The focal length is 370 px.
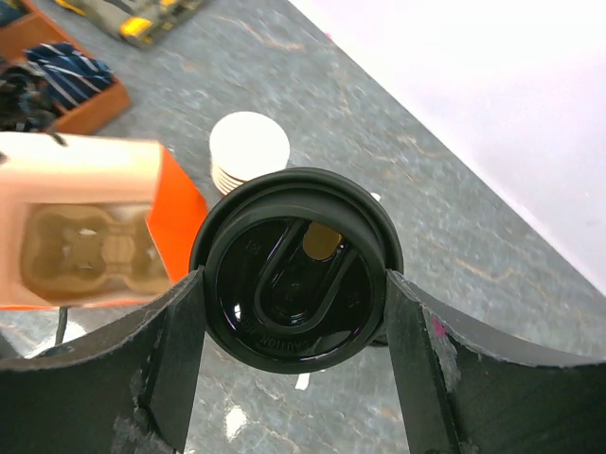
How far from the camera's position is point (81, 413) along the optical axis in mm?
59

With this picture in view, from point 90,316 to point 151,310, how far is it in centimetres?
44.8

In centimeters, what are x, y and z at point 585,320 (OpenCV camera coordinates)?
(48.9, 15.9, 63.0)

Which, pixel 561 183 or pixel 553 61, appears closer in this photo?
pixel 553 61

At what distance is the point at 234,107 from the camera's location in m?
0.623

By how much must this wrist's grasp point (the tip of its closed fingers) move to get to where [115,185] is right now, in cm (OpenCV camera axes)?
(-12.3, -4.9, 9.9)

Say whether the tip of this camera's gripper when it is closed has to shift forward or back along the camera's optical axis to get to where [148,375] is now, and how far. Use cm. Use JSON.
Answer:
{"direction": "back", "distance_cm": 6.7}

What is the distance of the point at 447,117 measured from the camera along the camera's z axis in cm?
66.5

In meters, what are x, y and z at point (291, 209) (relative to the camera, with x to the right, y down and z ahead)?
(-0.004, -0.006, 0.130)

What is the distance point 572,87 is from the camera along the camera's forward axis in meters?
0.497

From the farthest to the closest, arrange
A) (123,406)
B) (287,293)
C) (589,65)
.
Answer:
(589,65)
(287,293)
(123,406)

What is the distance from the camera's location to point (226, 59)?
0.652 m

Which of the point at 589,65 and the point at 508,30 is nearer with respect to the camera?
the point at 589,65

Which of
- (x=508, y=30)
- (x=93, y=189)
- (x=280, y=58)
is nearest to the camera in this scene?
(x=93, y=189)

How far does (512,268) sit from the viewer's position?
2.076 feet

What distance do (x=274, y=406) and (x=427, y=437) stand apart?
17.25 inches

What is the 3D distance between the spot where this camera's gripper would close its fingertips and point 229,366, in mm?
389

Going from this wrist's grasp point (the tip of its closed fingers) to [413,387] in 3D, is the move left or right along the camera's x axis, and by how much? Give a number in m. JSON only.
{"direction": "right", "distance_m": 0.033}

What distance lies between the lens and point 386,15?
621 millimetres

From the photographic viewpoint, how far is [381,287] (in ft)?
0.456

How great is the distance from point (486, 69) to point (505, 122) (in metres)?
0.092

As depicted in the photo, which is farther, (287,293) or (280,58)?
(280,58)

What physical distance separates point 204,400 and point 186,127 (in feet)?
1.330

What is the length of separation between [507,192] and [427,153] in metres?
0.163

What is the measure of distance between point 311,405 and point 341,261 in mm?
418

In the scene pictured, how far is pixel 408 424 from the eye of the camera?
10.7cm

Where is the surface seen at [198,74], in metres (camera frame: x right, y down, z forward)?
(-0.176, -0.263, 0.630)
